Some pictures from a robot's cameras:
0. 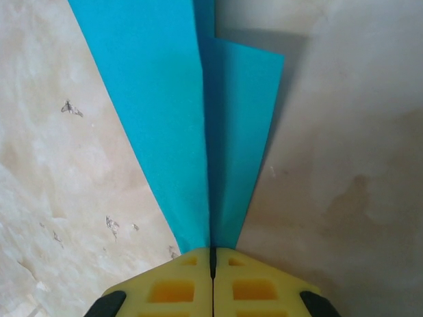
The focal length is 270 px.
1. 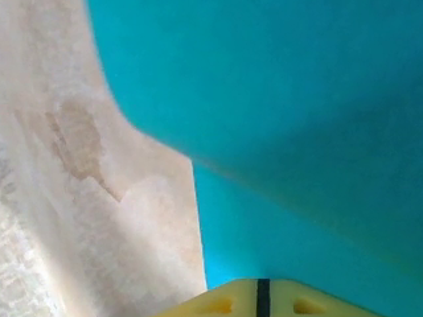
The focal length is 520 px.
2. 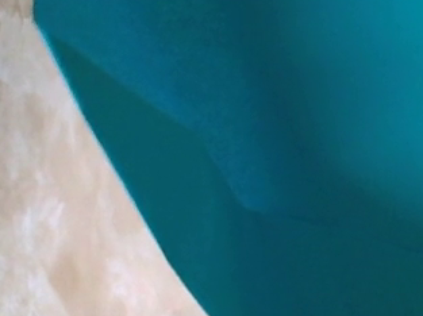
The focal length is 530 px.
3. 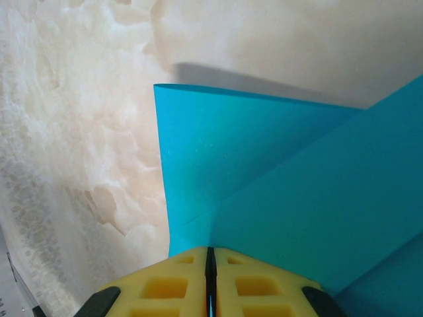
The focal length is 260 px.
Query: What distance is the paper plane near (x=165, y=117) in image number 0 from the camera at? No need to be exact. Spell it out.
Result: eight centimetres
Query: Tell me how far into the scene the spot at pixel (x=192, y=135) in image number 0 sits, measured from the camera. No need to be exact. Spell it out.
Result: eight centimetres
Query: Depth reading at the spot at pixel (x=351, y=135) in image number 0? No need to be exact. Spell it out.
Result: six centimetres
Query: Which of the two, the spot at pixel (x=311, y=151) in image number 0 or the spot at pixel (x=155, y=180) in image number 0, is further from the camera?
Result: the spot at pixel (x=155, y=180) in image number 0
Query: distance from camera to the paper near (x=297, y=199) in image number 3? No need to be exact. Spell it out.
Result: six centimetres
